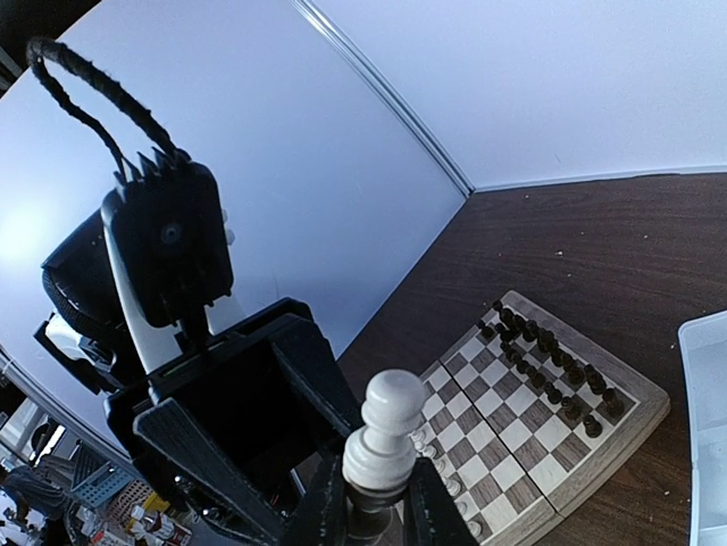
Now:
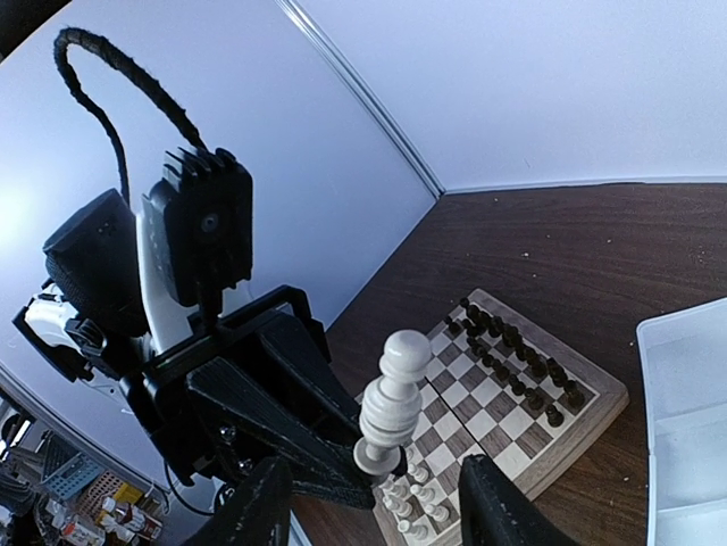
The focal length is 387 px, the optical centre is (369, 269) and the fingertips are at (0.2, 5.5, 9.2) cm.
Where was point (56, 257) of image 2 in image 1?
[50, 273]
